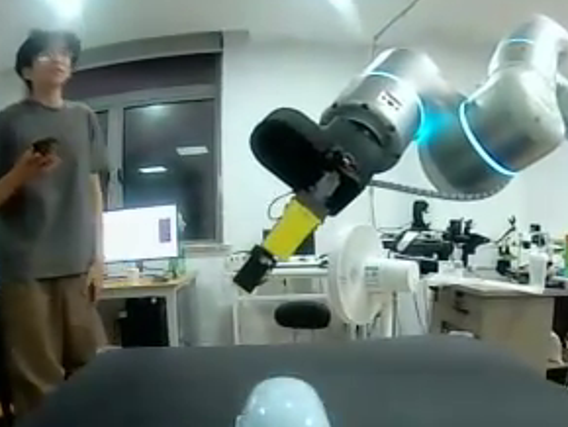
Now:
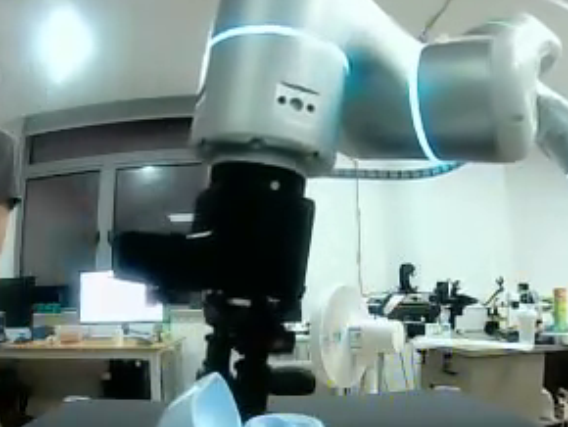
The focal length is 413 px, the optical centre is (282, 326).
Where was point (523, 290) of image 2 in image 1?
[535, 231]
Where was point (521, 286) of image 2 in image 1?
[533, 227]
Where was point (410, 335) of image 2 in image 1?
[423, 273]
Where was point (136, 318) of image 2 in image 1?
[150, 255]
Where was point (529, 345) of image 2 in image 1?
[540, 289]
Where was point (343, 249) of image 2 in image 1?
hidden
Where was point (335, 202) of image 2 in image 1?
hidden
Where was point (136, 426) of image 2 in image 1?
[173, 375]
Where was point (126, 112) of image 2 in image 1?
[131, 52]
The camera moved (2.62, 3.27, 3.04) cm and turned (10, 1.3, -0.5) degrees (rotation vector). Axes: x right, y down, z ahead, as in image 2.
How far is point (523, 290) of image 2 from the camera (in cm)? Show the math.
In image 1: (535, 231)
Lens distortion: too large to triangulate
Depth by eye ≈ 198.4 cm
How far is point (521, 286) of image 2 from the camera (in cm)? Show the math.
In image 1: (533, 227)
Lens distortion: too large to triangulate
Depth by eye ≈ 202.5 cm
